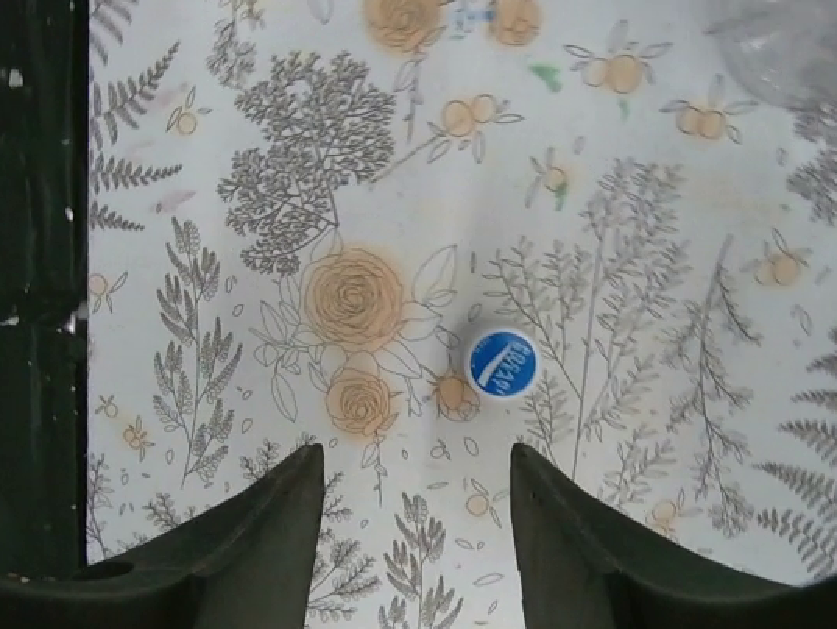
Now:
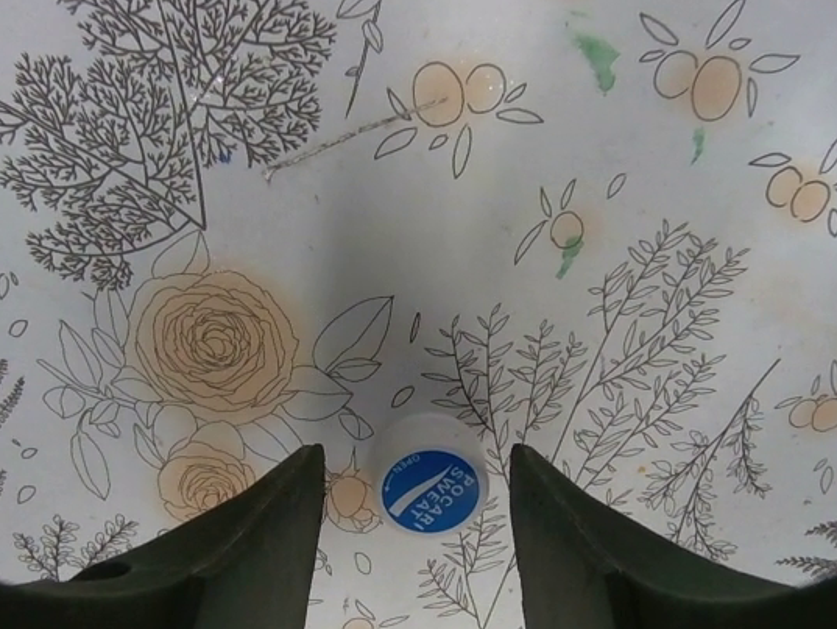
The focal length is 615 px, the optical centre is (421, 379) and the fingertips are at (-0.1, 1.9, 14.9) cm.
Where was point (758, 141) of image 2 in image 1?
[662, 97]
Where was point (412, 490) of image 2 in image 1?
[490, 364]
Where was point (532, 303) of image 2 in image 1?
[545, 231]
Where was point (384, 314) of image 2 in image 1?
[452, 257]
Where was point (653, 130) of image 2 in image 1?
[592, 106]
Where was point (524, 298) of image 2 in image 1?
[539, 229]
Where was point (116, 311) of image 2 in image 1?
[292, 288]
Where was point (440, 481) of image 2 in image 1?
[507, 354]
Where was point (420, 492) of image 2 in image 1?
[495, 364]
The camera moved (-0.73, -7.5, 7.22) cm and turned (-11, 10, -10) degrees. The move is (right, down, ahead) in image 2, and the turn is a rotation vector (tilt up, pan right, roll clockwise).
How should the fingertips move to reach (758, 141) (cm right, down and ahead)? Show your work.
Match in image 1: (662, 97)
Lens distortion: small
Corrected for the turn = (662, 97) rotated by (11, -10, 10) degrees = (620, 4)
Disparity in x = 620 - 758 = -138 px
Pixels from centre = 620 - 421 = 199 px
Depth = (focal length · move right - pixels from centre · move ahead) / disparity = (615 · (-0.73) - 199 · 7.22) / (-138) = (-448.95 - 1436.78) / (-138) = -1885.73 / (-138) = 13.7 cm
Right of the camera = (x - centre x) · depth / focal length = (758 - 421) · 13.7 / 615 = 7.5 cm
Down from the camera = (y - centre y) · depth / focal length = (141 - 379) · 13.7 / 615 = -5.3 cm
Offset = (right, down, depth) - fingertips = (7.5, -5.3, 13.7) - (-0.1, 1.9, 14.9) = (7.6, -7.2, -1.2) cm
Between the fingers? no
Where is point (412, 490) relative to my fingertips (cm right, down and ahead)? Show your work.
Match in image 1: (490, 364)
Lens distortion: small
Corrected for the turn = (490, 364) rotated by (11, -10, 10) degrees = (395, 248)
Disparity in y = 248 - 490 = -242 px
Pixels from centre = 248 - 379 = -131 px
Depth = (focal length · move down - pixels from centre · move ahead) / disparity = (615 · (-7.5) - (-131) · 7.22) / (-242) = (-4612.5 - (-945.82)) / (-242) = -3666.68 / (-242) = 15.2 cm
Right of the camera = (x - centre x) · depth / focal length = (412 - 421) · 15.2 / 615 = -0.2 cm
Down from the camera = (y - centre y) · depth / focal length = (490 - 379) · 15.2 / 615 = 2.7 cm
Offset = (right, down, depth) - fingertips = (-0.2, 2.7, 15.2) - (-0.1, 1.9, 14.9) = (-0.1, 0.8, 0.3) cm
Between the fingers? yes
